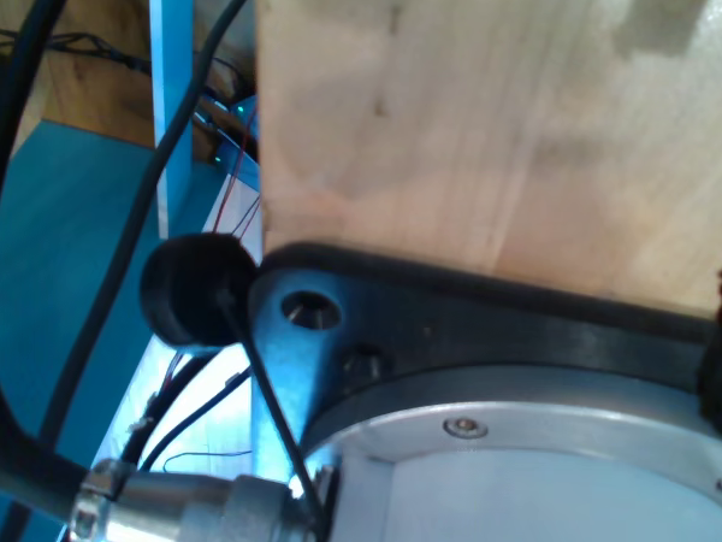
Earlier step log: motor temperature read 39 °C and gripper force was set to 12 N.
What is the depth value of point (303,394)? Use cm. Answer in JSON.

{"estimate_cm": 16.5}

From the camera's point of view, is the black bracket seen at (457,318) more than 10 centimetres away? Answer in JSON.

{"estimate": true}

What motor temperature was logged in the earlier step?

The motor temperature was logged as 39 °C.

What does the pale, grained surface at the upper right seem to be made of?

Light-coloured wood

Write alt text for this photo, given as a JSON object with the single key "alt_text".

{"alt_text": "A round silver metal part on a dark mounting plate beside a pale wooden surface, with black cables on the left."}

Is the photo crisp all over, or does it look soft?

The photo looks rather soft and slightly blurry.

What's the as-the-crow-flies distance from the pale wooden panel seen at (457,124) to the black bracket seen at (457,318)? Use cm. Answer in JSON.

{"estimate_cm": 4.0}

